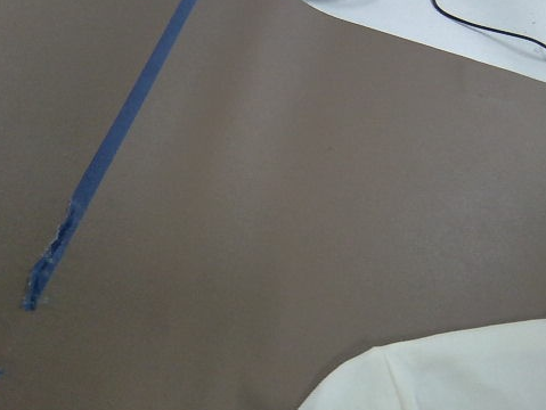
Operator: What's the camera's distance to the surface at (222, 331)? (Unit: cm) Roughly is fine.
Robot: It's about 26cm away.
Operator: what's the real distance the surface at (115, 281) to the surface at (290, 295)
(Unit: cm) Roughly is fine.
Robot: Roughly 9cm in a straight line.
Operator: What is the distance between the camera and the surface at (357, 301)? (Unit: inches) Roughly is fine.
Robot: Estimated at 11in.
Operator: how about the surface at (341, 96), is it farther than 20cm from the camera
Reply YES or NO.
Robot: YES
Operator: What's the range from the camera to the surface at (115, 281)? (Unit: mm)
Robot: About 264mm.
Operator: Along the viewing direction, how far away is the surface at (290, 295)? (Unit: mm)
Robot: Approximately 273mm.
